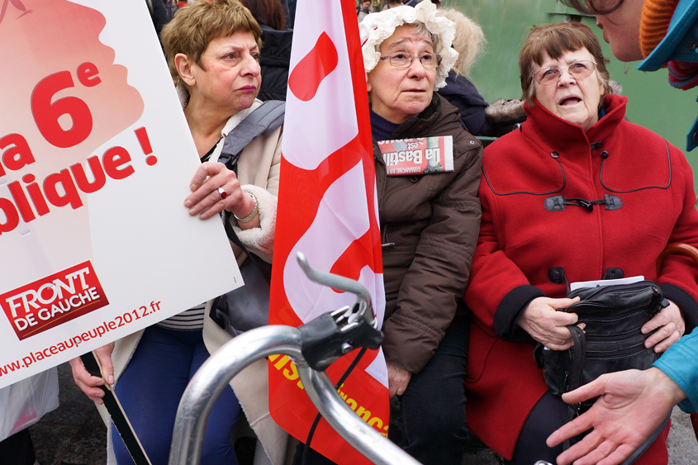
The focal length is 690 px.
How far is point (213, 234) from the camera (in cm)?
114.1
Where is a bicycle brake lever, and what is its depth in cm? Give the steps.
Location: (338, 322)
Edges: (334, 361), (338, 276)
Apparent span = √((338 - 334)² + (361 - 276)²) = 85 px
True span ≈ 9.5 cm
Distance from the camera = focal length × true span / apparent span = 690 × 9.5 / 85 = 77.1 cm
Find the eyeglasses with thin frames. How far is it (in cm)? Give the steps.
Location: (557, 73)
Edges: (534, 78), (595, 65)
Apparent span = √((595 - 534)² + (78 - 65)²) = 62 px
True span ≈ 13.3 cm
Distance from the camera = focal length × true span / apparent span = 690 × 13.3 / 62 = 148.0 cm
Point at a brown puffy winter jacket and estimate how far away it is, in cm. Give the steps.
Location: (428, 239)
Edges: (410, 371), (443, 98)
Apparent span = √((443 - 410)² + (371 - 98)²) = 275 px
True span ≈ 56.3 cm
Distance from the camera = focal length × true span / apparent span = 690 × 56.3 / 275 = 141.3 cm
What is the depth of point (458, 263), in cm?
138.8
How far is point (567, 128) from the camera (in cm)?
139.2
